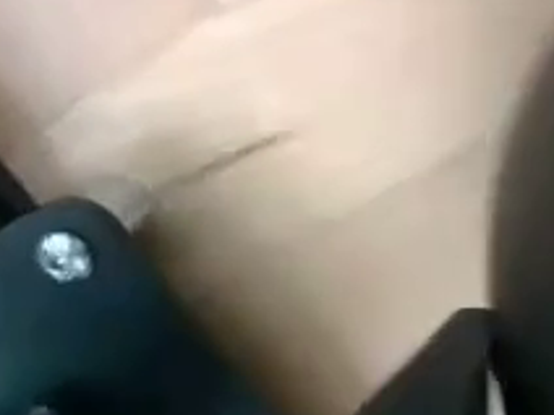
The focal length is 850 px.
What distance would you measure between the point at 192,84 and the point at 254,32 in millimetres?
17

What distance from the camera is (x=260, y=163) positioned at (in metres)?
0.175

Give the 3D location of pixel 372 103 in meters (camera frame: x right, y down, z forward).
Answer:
(0.019, -0.020, 0.165)

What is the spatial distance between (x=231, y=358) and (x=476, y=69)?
85 millimetres

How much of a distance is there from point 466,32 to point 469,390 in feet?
0.310

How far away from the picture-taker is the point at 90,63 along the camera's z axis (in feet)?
0.571

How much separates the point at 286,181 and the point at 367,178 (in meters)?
0.017

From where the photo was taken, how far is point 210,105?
17.2cm

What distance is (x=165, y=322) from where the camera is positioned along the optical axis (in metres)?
0.172

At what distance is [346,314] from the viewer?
18.5cm

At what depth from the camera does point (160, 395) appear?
17.5 cm

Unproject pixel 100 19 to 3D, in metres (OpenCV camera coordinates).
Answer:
(-0.032, -0.036, 0.170)

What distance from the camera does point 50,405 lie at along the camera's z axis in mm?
173

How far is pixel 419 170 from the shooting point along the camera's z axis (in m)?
0.169

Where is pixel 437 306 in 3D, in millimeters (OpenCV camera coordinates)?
(35, 21, 180)

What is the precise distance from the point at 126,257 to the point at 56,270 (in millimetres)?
12

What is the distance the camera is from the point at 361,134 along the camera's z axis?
0.552 ft
